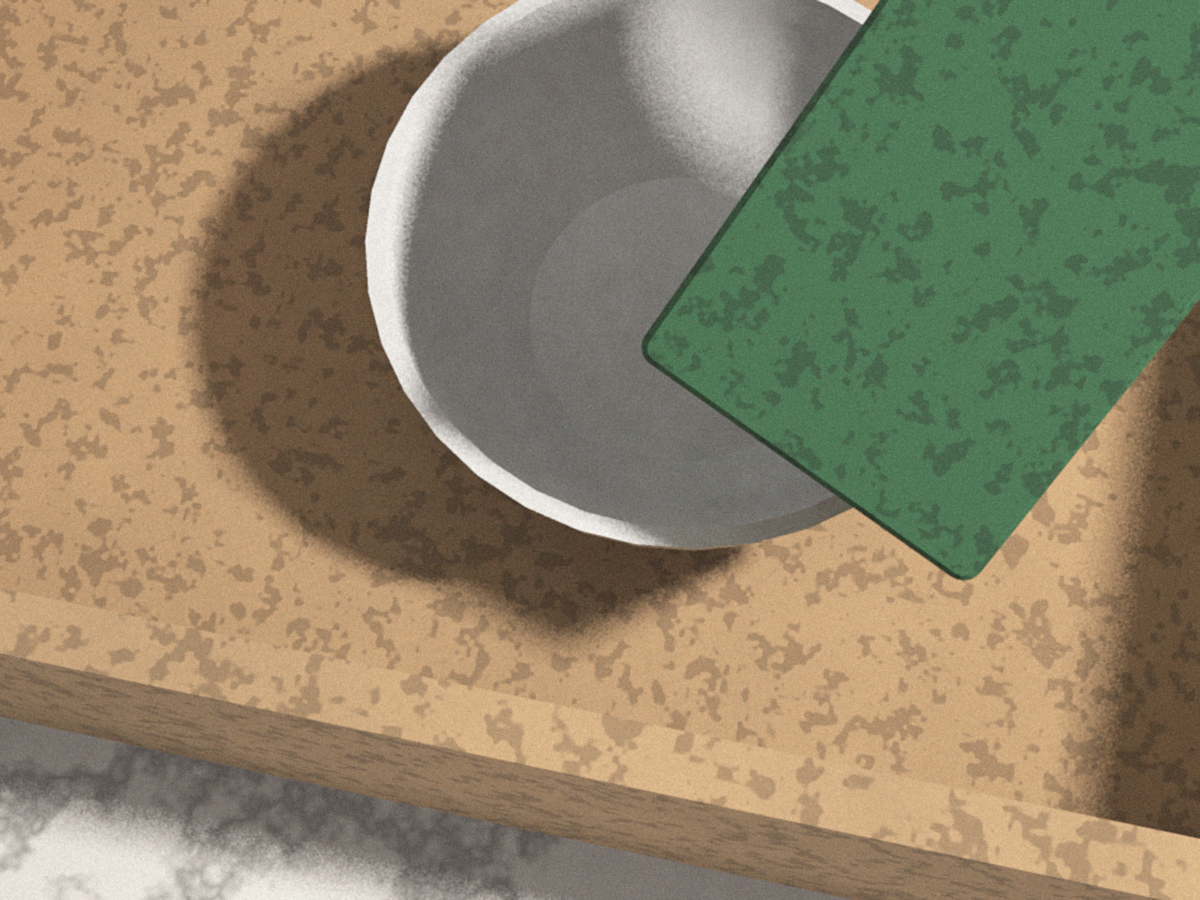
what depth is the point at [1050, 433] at Roughly 24.5 cm.
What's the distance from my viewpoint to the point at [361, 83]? Roughly 34.7 cm.
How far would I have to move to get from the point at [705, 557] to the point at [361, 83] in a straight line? Roughly 11.1 cm.
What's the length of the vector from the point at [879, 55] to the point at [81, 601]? Roughly 16.6 cm.
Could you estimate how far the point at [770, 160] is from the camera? Roughly 24.3 cm.
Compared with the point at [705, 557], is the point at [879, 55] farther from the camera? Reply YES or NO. NO.
